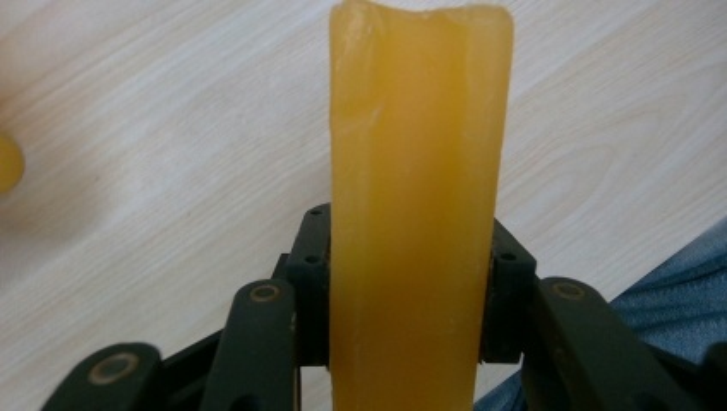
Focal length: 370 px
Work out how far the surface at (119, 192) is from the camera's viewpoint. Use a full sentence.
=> The distance from the camera to the surface at (119, 192) is 162 mm.
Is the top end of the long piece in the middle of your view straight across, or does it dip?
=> Its top end dips in the middle rather than running straight across.
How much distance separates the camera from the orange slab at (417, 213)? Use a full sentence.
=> The orange slab at (417, 213) appears at a camera distance of 67 mm.
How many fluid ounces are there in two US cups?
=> 16 fluid ounces
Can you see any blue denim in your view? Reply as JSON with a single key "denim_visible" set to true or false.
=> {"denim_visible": true}
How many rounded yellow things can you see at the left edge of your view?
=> Just one
